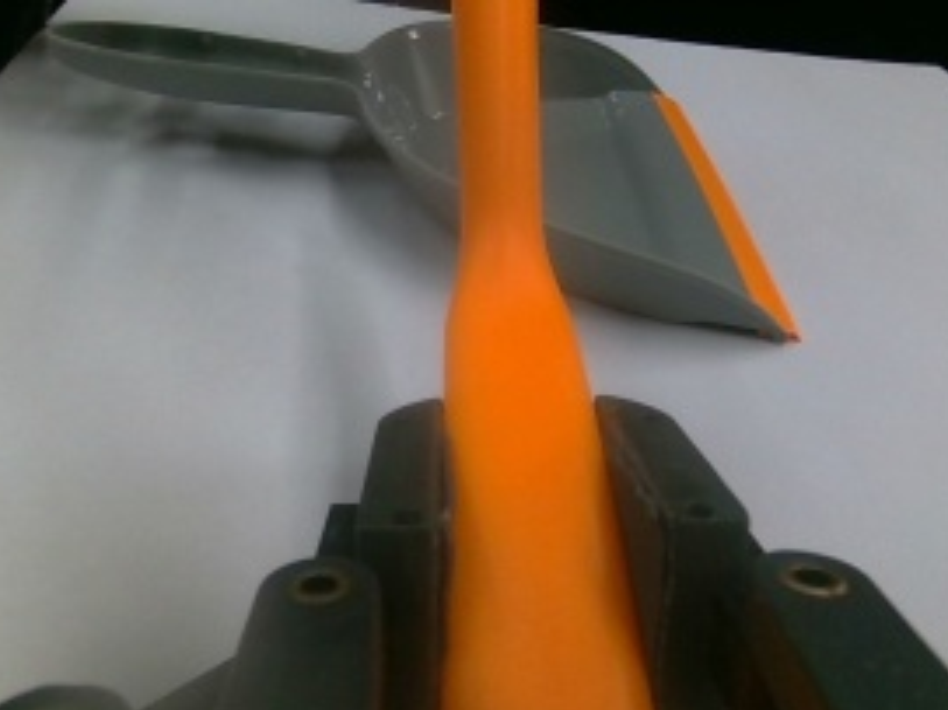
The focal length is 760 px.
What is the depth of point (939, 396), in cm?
23.2
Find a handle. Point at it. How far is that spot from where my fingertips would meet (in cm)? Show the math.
Where the fingertips would meet: at (510, 462), depth ~ 11.2 cm
Handle: at (159, 61), depth ~ 25.4 cm
Forward = object depth - fingertip depth = 25.4 - 11.2 = 14.2 cm
Right of the fingertips ~ -10.7 cm
Down from the fingertips ~ -12.7 cm
Distance = sqrt(forward**2 + right**2 + down**2) = sqrt(14.2**2 + (-10.7)**2 + (-12.7)**2) = 21.8 cm
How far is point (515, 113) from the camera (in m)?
0.108
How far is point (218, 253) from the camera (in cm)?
24.1
